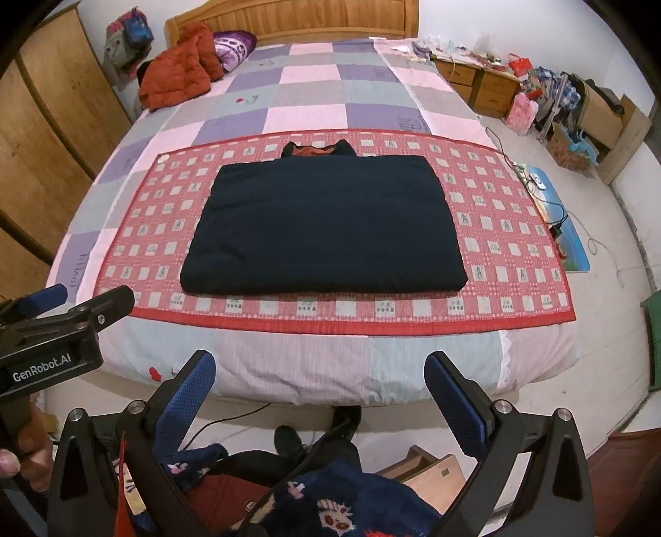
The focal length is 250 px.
Find the depth of pixel (x=162, y=332). ~0.510 m
Camera distance of pixel (x=155, y=207)? ~0.699 m
farther from camera: pixel (x=275, y=430) or pixel (x=526, y=340)? Pixel (x=275, y=430)
